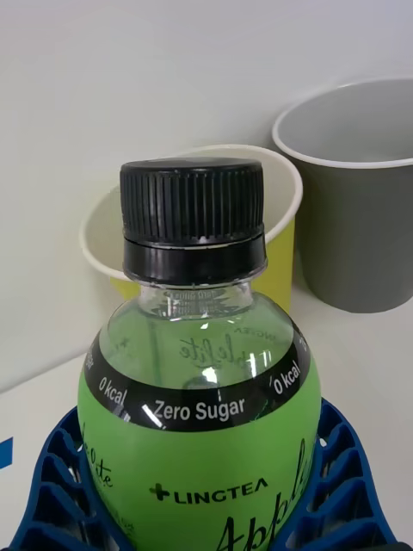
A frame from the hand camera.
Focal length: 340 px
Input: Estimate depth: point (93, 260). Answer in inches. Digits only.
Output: 11.0
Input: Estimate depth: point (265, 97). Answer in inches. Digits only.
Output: 15.3
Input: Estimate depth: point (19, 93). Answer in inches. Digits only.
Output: 11.8
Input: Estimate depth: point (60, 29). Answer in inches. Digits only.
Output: 11.3
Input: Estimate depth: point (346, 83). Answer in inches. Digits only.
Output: 16.3
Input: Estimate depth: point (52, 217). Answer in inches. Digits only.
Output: 14.8
